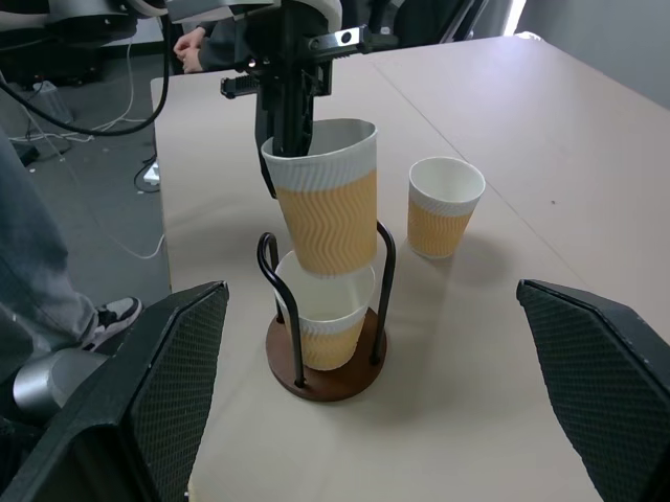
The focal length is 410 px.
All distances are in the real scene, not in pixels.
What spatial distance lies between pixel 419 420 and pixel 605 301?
267 mm

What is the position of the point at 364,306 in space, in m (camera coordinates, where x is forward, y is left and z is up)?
(0.283, -0.023, -0.036)

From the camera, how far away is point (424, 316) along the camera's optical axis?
0.384 metres

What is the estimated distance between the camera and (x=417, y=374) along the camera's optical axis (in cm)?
34.5

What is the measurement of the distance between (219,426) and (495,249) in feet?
1.058

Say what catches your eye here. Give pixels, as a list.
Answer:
- wire cup holder (326, 379)

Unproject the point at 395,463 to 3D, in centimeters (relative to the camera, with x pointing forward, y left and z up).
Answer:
(29.8, -4.6, -15.1)

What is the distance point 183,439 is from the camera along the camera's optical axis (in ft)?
0.243

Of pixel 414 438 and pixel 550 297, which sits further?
pixel 414 438

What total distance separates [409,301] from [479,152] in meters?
0.291

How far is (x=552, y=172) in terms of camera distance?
21.52 inches

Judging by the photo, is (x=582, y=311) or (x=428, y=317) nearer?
(x=582, y=311)

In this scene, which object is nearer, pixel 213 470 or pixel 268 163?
pixel 268 163

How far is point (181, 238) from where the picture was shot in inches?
17.70

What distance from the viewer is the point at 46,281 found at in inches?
35.17

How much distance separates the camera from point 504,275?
42.1cm

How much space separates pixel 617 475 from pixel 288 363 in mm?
290

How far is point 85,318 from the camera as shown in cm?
107.8
